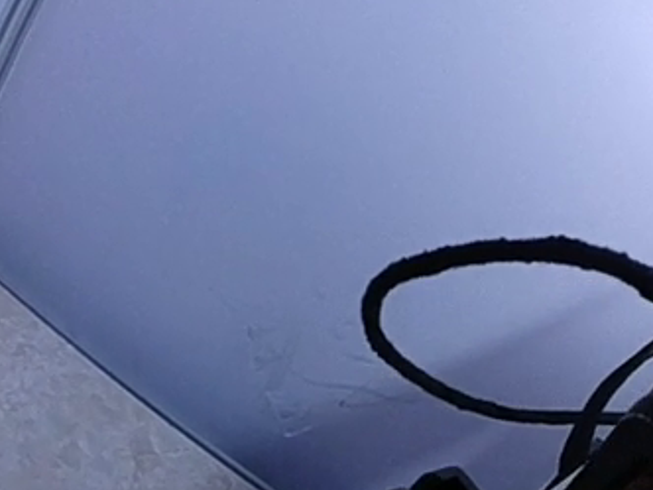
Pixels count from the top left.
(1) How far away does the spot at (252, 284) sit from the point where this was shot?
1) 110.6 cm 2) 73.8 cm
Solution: 2)
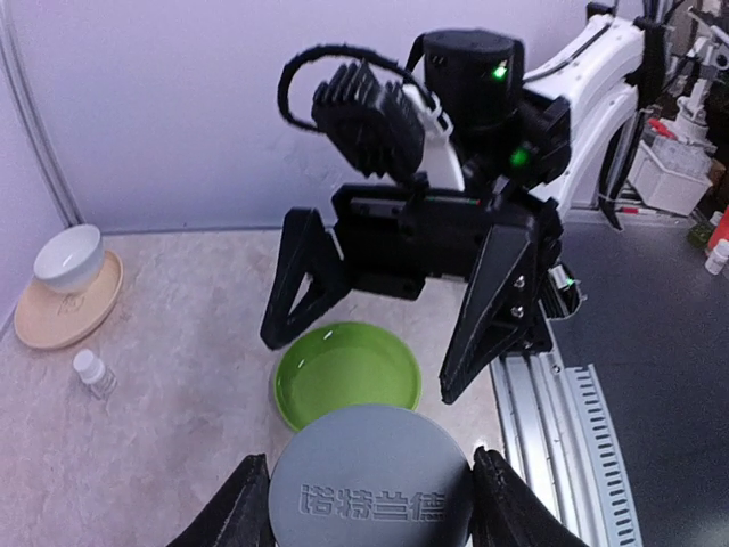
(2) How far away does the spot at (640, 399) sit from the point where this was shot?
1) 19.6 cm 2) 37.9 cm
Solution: 2)
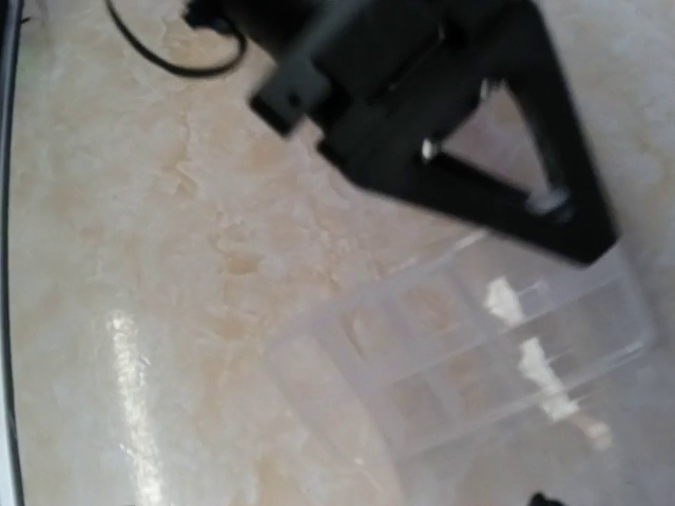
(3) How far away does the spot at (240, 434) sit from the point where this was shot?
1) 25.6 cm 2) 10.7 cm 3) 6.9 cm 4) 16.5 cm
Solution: 1)
